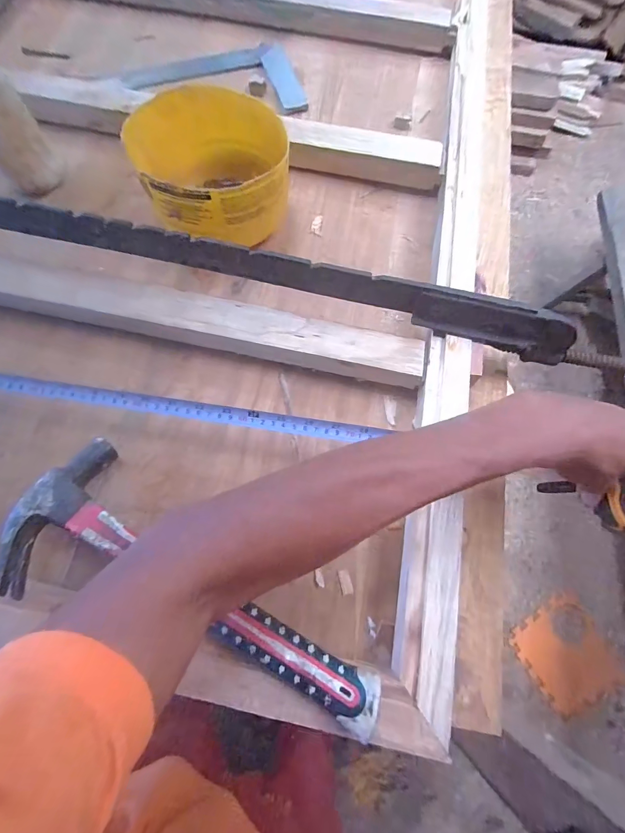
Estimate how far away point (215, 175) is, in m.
0.371
